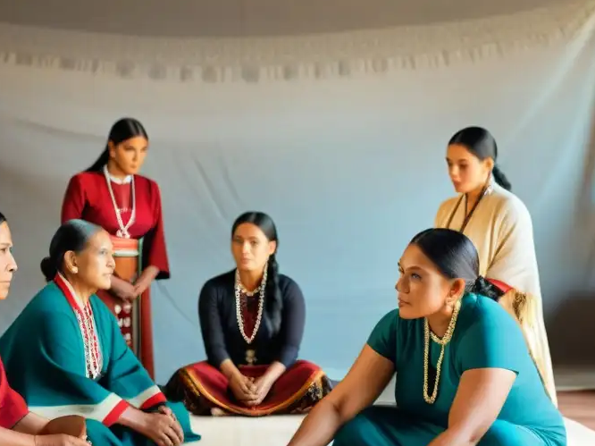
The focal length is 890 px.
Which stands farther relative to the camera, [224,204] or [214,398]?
[224,204]

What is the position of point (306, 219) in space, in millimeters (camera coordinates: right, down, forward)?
(55, -21, 5300)

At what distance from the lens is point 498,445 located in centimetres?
219

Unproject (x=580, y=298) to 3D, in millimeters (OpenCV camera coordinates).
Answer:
(1682, 450, 5398)

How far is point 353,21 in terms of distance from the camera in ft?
17.7

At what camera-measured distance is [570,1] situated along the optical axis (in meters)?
5.40

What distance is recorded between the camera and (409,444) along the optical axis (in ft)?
7.92

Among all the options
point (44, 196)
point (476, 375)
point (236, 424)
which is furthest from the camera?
point (44, 196)

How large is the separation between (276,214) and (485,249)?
178cm

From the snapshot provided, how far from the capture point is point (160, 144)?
17.1ft

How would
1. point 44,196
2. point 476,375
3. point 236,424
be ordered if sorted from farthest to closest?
point 44,196, point 236,424, point 476,375

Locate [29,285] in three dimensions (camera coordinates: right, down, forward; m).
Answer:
(-1.57, 0.37, 5.10)

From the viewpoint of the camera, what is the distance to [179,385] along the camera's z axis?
4078 mm

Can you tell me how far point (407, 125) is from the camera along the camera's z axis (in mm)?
5355

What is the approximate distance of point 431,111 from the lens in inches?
211

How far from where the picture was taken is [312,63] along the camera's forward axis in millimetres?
5364

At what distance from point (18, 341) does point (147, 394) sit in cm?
52

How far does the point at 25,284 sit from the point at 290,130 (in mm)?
1811

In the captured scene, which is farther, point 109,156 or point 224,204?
point 224,204

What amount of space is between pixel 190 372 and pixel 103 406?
111 centimetres

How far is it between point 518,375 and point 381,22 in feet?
11.2

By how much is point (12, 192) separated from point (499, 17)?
120 inches

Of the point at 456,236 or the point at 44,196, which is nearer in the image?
the point at 456,236
